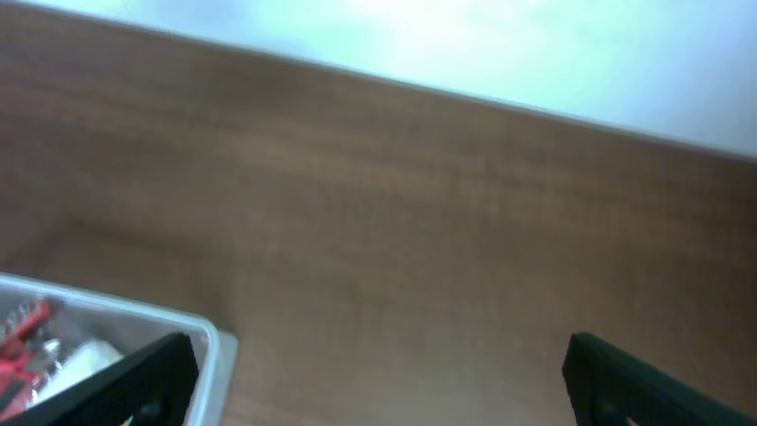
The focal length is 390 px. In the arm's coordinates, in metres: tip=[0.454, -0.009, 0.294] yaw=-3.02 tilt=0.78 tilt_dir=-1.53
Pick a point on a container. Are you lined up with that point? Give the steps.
Container: at (120, 324)
Where the gripper would land if lowered vertically: (352, 350)
Error right in the image ≈ -0.229 m
Error up in the image ≈ 0.021 m
Image right, in the arm's axes = (cos(yaw), sin(yaw)) = (cos(-3.02), sin(-3.02)) = (-0.993, -0.121)
Image up, in the arm's axes = (-sin(yaw), cos(yaw)) = (0.121, -0.993)
Move = error right × image right + error up × image up = -0.229 × (-0.993, -0.121) + 0.021 × (0.121, -0.993) = (0.230, 0.007) m
New position = tip + move = (0.454, -0.009) + (0.230, 0.007) = (0.684, -0.002) m
Length of the move = √(0.230² + 0.007²) = 0.230 m
Lined up (within 0.02 m)? 0.230 ≥ 0.02, so no
